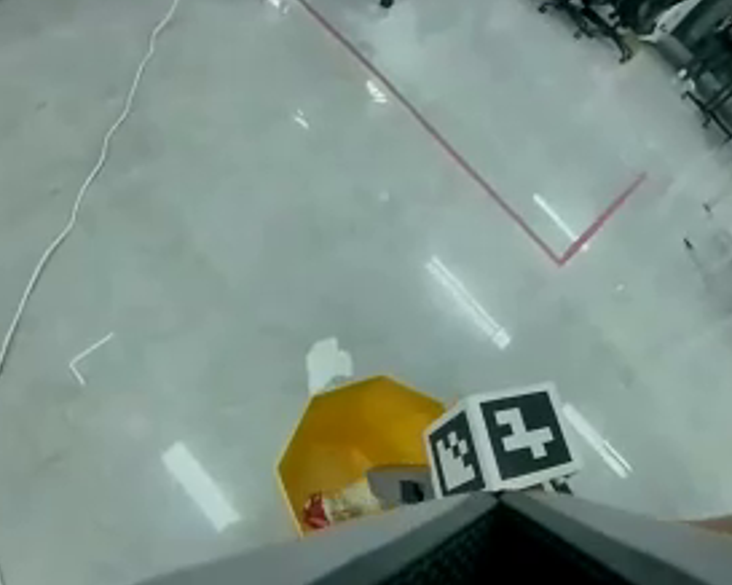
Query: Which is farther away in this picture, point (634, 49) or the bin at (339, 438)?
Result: Point (634, 49)
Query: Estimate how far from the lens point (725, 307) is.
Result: 1435 mm
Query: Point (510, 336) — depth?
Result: 962 mm
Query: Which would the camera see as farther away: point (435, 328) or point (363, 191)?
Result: Point (363, 191)
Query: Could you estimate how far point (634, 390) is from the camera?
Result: 992 mm
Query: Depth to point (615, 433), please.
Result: 895 mm
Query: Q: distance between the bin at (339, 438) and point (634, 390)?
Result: 883 mm
